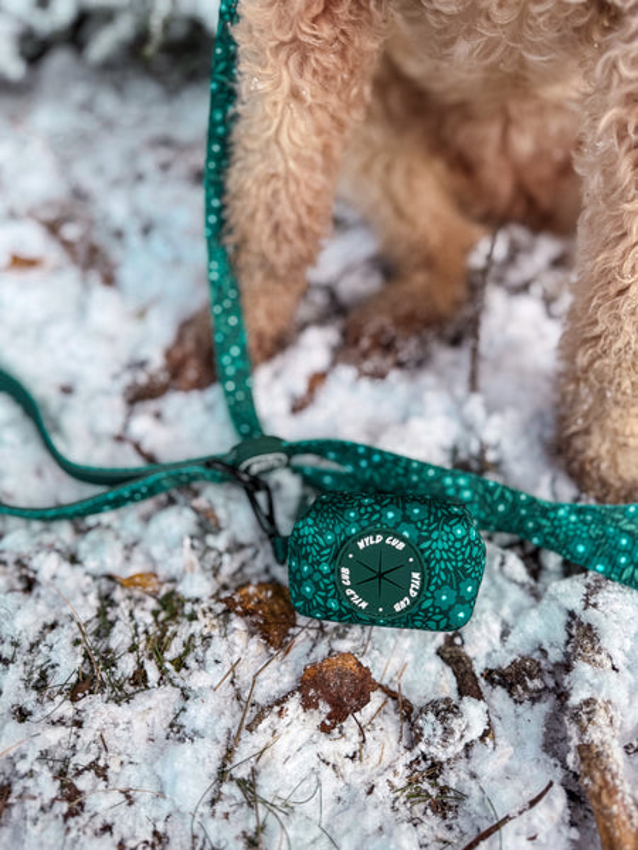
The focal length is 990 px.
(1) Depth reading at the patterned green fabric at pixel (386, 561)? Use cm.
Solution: 41.8
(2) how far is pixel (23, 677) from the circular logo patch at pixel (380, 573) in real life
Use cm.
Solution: 15.9
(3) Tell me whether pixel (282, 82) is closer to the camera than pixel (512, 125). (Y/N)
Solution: Y
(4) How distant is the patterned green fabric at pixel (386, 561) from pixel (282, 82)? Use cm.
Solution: 21.7
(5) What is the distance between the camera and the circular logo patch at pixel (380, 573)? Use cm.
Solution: 41.8
